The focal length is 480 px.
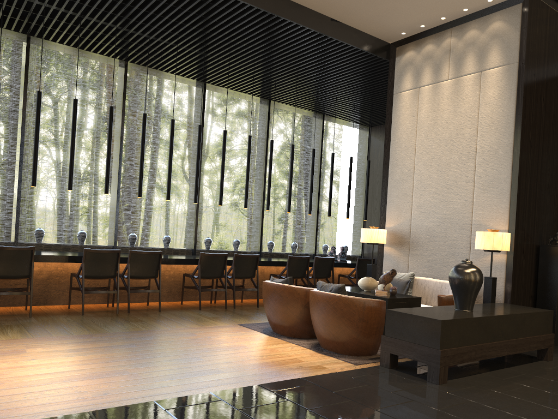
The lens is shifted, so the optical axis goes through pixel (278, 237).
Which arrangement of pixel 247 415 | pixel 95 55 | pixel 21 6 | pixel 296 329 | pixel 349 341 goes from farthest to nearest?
1. pixel 95 55
2. pixel 21 6
3. pixel 296 329
4. pixel 349 341
5. pixel 247 415

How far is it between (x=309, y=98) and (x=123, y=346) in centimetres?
685

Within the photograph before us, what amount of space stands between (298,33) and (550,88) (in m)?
3.36

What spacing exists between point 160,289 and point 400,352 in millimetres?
3613

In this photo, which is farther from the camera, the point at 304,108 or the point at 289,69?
the point at 304,108

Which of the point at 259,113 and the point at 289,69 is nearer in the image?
the point at 289,69

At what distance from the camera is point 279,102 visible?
1008 cm

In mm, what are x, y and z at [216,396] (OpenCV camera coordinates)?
(-426, 1071, 3268)

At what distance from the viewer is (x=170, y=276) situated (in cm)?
755

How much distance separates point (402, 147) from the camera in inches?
281

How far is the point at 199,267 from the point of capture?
699cm

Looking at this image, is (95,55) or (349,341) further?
(95,55)

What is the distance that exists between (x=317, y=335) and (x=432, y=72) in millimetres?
4204

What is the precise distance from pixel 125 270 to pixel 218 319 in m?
1.44

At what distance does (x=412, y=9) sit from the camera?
20.7ft

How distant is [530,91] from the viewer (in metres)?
5.80

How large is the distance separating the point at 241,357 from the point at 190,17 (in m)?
4.66

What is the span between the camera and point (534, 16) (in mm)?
5789

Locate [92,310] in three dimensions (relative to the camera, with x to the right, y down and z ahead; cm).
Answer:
(-244, 95, 633)

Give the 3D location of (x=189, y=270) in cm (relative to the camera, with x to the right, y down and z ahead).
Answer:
(-144, 52, 773)

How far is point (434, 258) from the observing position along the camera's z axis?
21.7ft

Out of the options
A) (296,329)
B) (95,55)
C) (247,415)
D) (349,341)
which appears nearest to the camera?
(247,415)

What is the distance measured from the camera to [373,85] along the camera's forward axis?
8.66 m
